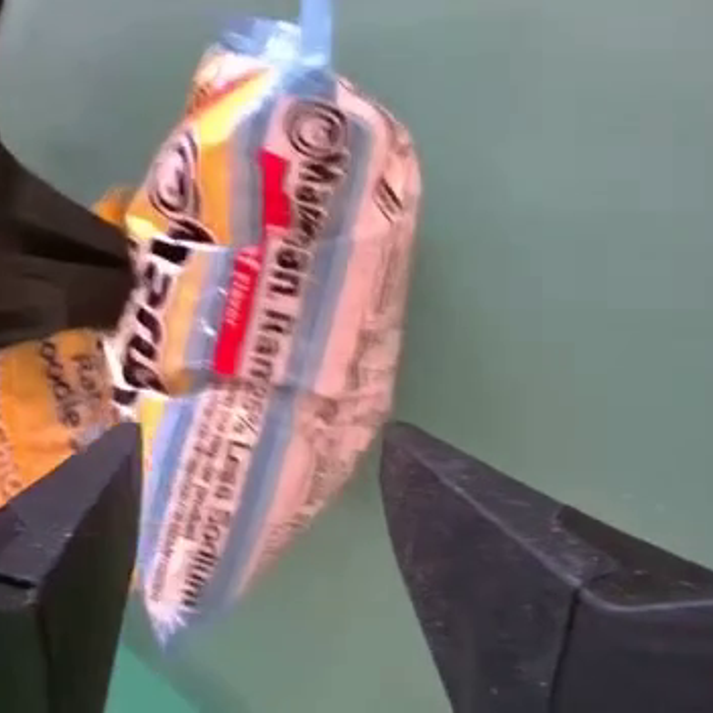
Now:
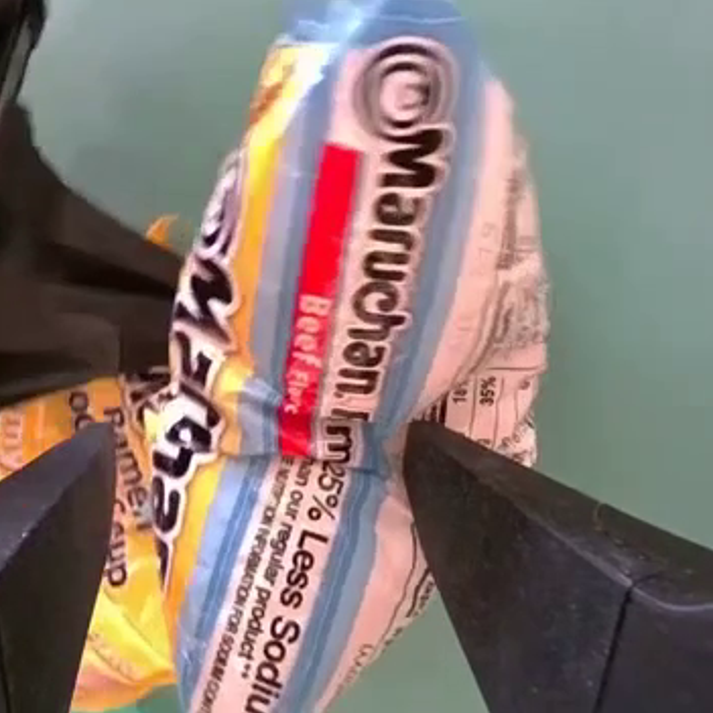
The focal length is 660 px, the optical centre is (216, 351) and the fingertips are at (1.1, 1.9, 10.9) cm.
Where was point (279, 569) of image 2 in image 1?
[213, 471]
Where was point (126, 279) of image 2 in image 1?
[73, 249]
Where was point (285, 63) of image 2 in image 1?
[219, 66]
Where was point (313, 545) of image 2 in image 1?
[239, 451]
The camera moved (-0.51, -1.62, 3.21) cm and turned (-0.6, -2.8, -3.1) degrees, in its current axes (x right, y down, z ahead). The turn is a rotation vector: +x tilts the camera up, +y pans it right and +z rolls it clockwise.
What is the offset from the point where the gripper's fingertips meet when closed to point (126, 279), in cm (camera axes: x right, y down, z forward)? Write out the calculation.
In image 1: (73, 249)
Lens distortion: small
Without the rotation = (73, 249) rotated by (0.6, 2.8, 3.1) degrees = (112, 236)
Parallax in y = 236 − 279 = -43 px
Pixels from centre = 236 − 351 = -115 px
Depth = (focal length × move down − pixels from centre × move ahead) / parallax = (660 × (-1.62) − (-115) × 3.21) / (-43) = (-1069.2 − (-369.15)) / (-43) = -700.05 / (-43) = 16.3 cm
Right of the camera = (x − centre x) × depth / focal length = (126 − 216) × 16.3 / 660 = -2.2 cm
Down from the camera = (y − centre y) × depth / focal length = (279 − 351) × 16.3 / 660 = -1.8 cm
From the fingertips = (right, down, depth) − fingertips = (-2.2, -1.8, 16.3) − (1.1, 1.9, 10.9) = (-3.3, -3.7, 5.4) cm
Would the fingertips close on that exact spot? no
